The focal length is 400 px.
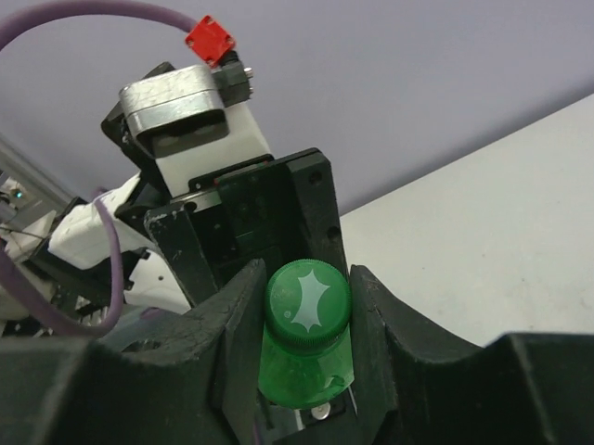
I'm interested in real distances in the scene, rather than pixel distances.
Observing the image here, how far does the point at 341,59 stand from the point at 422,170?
0.301 metres

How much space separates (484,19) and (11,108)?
2.381 ft

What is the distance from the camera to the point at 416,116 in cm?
72.3

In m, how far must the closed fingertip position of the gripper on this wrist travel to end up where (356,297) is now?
0.032

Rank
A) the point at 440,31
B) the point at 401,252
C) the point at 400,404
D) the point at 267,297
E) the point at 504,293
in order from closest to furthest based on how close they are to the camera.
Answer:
the point at 400,404
the point at 267,297
the point at 504,293
the point at 440,31
the point at 401,252

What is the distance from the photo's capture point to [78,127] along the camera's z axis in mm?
620

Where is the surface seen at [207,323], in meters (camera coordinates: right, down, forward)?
(-0.019, 0.022, 0.089)

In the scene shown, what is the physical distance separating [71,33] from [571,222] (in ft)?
2.527

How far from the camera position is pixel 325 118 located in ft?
2.261

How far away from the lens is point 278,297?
129mm

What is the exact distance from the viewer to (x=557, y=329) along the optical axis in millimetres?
525

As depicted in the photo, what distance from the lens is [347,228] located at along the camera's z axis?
0.806 metres

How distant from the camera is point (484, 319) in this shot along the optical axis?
1.894ft

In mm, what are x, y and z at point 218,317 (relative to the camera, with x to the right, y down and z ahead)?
(-18, 22, 92)

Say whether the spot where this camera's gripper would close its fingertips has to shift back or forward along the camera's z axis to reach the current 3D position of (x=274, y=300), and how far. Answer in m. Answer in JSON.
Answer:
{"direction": "back", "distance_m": 0.021}

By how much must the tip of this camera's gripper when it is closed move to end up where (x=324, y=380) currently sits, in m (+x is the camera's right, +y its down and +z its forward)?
(0.006, 0.037, -0.010)

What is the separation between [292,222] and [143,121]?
90 millimetres

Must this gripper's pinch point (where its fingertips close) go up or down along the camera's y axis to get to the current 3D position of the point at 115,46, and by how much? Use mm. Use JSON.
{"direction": "up", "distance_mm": 257}

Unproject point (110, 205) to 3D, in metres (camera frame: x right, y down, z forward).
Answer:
(-0.183, -0.017, 0.405)

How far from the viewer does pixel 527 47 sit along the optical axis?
672 mm

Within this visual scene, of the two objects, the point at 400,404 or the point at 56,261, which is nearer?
the point at 400,404

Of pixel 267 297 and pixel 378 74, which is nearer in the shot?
pixel 267 297

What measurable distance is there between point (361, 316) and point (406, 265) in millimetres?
612

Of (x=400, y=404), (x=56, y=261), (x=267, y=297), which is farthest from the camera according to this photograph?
(x=56, y=261)

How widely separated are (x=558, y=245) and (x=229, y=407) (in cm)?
66.0

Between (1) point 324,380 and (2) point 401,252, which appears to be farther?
(2) point 401,252

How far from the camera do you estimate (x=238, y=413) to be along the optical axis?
95mm
